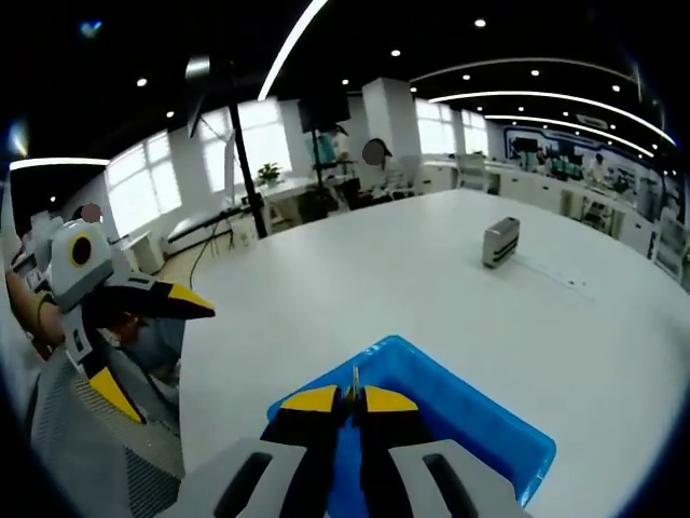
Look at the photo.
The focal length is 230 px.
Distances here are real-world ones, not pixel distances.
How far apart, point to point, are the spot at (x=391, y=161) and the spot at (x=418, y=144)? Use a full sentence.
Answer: The estimated distance from the spot at (x=418, y=144) to the spot at (x=391, y=161) is 202.9 cm.
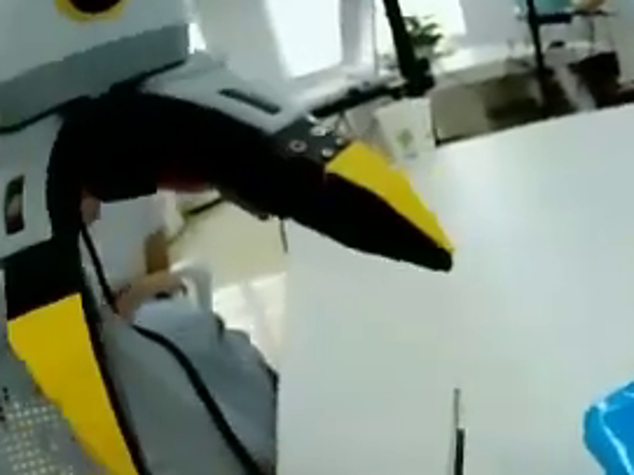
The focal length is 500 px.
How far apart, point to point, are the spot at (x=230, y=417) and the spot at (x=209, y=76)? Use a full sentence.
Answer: The estimated distance from the spot at (x=209, y=76) to the spot at (x=230, y=417) is 16.2 cm.
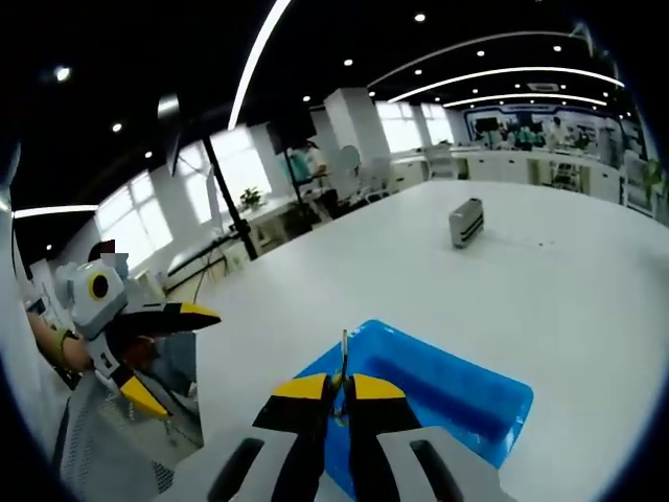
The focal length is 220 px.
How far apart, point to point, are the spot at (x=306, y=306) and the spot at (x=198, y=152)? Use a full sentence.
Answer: The estimated distance from the spot at (x=198, y=152) to the spot at (x=306, y=306) is 427.2 cm.
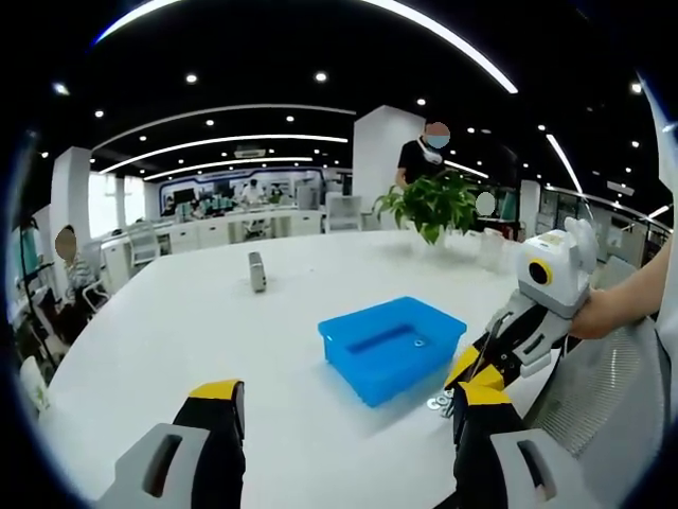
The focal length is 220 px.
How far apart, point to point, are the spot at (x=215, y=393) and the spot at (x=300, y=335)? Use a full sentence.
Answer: The estimated distance from the spot at (x=300, y=335) to the spot at (x=215, y=393) is 26.2 cm.
